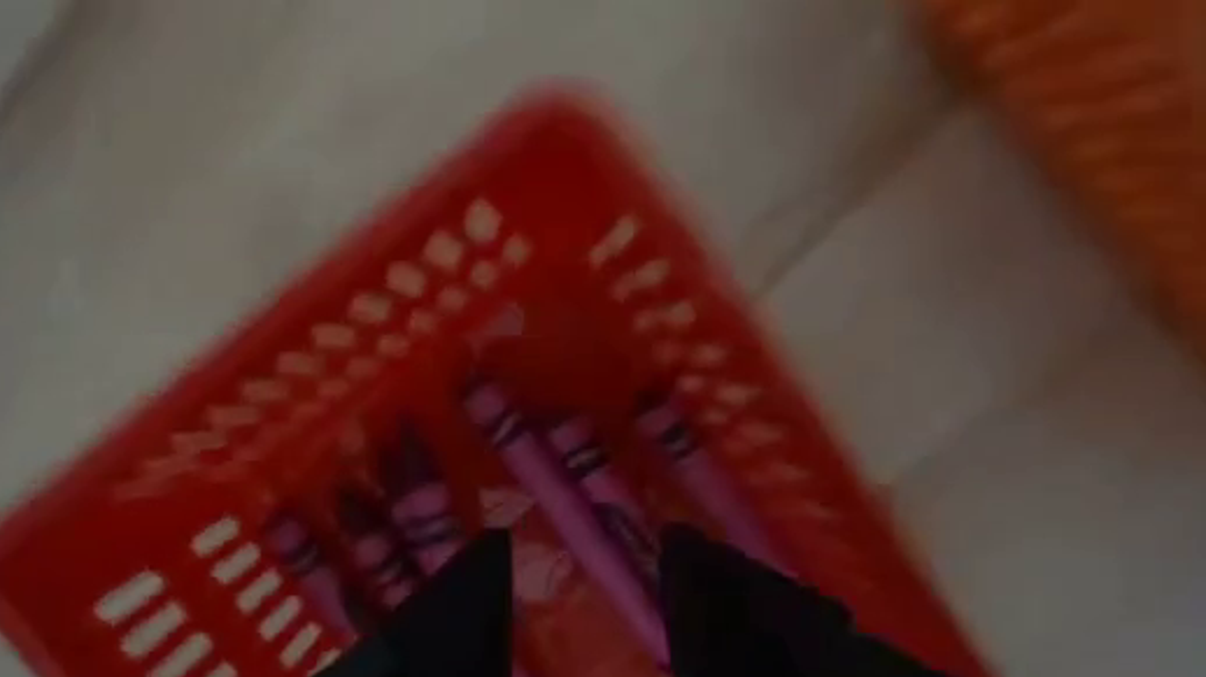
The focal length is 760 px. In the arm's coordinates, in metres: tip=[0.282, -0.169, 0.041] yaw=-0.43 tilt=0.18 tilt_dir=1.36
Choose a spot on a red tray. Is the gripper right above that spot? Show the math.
Red tray: at (98, 589)
Spot straight below the gripper: (586, 484)
Offset right in the picture ≈ -0.080 m
Offset up in the picture ≈ -0.009 m
Picture right, in the arm's axes = (cos(yaw), sin(yaw)) = (cos(-0.43), sin(-0.43)) = (0.909, -0.417)
Picture up, in the arm's axes = (-sin(yaw), cos(yaw)) = (0.417, 0.909)
Move = offset right × picture right + offset up × picture up = -0.080 × (0.909, -0.417) + (-0.009) × (0.417, 0.909) = (-0.076, 0.025) m
Goal = tip + move = (0.282, -0.169) + (-0.076, 0.025) = (0.206, -0.144) m
Length of the move = √((-0.076)² + 0.025²) = 0.080 m
Lined up (within 0.02 m)? 0.080 ≥ 0.02, so no
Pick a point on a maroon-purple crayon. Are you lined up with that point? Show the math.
Maroon-purple crayon: at (576, 440)
Spot straight below the gripper: (586, 484)
Offset right in the picture ≈ -0.002 m
Offset up in the picture ≈ 0.009 m
Picture right, in the arm's axes = (cos(yaw), sin(yaw)) = (cos(-0.43), sin(-0.43)) = (0.909, -0.417)
Picture up, in the arm's axes = (-sin(yaw), cos(yaw)) = (0.417, 0.909)
Move = offset right × picture right + offset up × picture up = -0.002 × (0.909, -0.417) + 0.009 × (0.417, 0.909) = (0.002, 0.009) m
Goal = tip + move = (0.282, -0.169) + (0.002, 0.009) = (0.284, -0.160) m
Length of the move = √(0.002² + 0.009²) = 0.009 m
Lined up (within 0.02 m)? 0.009 < 0.02, so yes
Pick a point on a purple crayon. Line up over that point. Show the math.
Purple crayon: at (534, 466)
Spot straight below the gripper: (586, 484)
Offset right in the picture ≈ -0.010 m
Offset up in the picture ≈ 0.003 m
Picture right, in the arm's axes = (cos(yaw), sin(yaw)) = (cos(-0.43), sin(-0.43)) = (0.909, -0.417)
Picture up, in the arm's axes = (-sin(yaw), cos(yaw)) = (0.417, 0.909)
Move = offset right × picture right + offset up × picture up = -0.010 × (0.909, -0.417) + 0.003 × (0.417, 0.909) = (-0.008, 0.007) m
Goal = tip + move = (0.282, -0.169) + (-0.008, 0.007) = (0.274, -0.162) m
Length of the move = √((-0.008)² + 0.007²) = 0.011 m
Lined up before moving (within 0.02 m)? 0.011 < 0.02, so yes
